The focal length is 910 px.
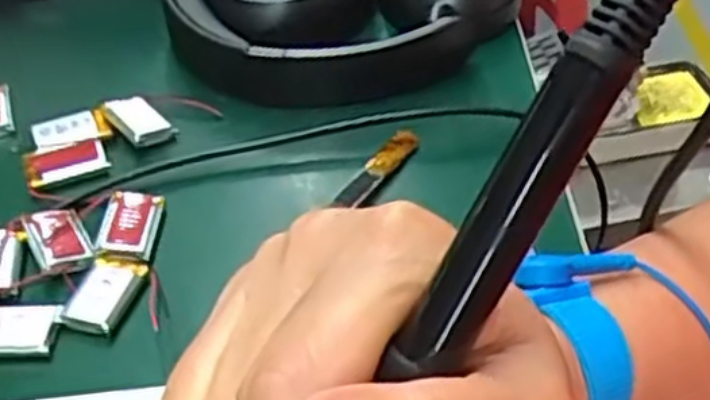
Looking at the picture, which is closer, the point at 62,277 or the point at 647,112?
the point at 62,277

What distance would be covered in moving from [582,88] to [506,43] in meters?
0.305

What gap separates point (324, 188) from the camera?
406mm

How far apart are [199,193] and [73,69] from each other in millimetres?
164

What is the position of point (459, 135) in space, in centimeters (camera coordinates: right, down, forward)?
(4.6, -2.8, 39.6)

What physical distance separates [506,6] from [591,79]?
0.300 metres

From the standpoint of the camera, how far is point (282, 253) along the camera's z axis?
0.192 m

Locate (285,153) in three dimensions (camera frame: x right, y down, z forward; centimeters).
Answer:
(-2.8, -1.9, 38.9)

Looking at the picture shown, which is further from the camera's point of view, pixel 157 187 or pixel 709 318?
pixel 157 187

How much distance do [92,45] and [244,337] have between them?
0.364 metres

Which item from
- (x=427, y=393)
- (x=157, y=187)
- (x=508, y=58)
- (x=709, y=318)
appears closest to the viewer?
(x=427, y=393)

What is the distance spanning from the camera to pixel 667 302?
0.250m

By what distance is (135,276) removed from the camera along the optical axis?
33.5 centimetres

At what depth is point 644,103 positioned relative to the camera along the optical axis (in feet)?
2.044

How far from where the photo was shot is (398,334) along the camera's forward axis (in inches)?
6.43

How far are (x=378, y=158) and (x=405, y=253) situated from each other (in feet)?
0.680

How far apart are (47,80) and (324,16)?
6.63 inches

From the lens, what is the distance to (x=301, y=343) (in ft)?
0.523

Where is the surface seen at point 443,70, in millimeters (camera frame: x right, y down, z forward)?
(41, -59, 422)

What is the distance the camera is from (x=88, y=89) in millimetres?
526

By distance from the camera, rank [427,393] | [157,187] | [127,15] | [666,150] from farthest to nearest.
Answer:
[666,150] > [127,15] > [157,187] > [427,393]

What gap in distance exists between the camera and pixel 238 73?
1.337 ft
